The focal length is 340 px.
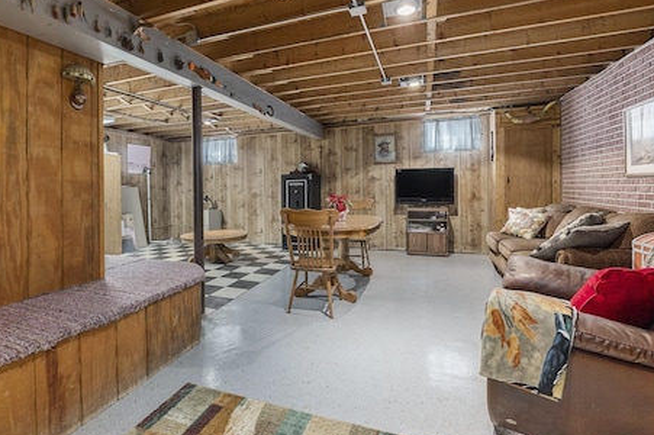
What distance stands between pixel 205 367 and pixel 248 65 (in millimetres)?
2677

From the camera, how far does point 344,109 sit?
17.4ft

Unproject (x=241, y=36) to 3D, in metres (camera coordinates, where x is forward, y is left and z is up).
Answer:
(2.80, 0.75, 1.56)

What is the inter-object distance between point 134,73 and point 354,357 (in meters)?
3.25

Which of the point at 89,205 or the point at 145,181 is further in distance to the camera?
the point at 145,181

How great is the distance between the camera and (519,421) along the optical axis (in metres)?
1.60

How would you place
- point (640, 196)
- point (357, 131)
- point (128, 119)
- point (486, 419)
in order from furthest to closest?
point (357, 131)
point (128, 119)
point (640, 196)
point (486, 419)

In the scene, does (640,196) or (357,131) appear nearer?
(640,196)

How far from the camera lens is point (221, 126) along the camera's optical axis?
622 cm

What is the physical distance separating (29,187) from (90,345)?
936mm

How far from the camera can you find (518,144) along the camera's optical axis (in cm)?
521

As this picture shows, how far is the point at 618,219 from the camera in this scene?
3152 mm

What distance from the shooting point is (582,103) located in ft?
14.4

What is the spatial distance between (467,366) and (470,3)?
7.77 feet

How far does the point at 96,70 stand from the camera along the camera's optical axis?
6.92 ft

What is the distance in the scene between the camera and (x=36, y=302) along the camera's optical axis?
1719 mm

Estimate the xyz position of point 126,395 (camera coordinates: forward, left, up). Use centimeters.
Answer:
(187, 112, -98)

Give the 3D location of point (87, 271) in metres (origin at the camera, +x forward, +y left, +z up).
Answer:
(2.12, 1.57, -0.35)

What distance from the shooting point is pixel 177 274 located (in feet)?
7.79

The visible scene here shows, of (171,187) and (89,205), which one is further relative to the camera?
(171,187)

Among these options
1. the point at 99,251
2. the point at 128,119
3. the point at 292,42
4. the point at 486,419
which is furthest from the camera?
the point at 128,119

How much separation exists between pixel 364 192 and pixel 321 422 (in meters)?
4.99

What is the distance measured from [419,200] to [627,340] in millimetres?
4787
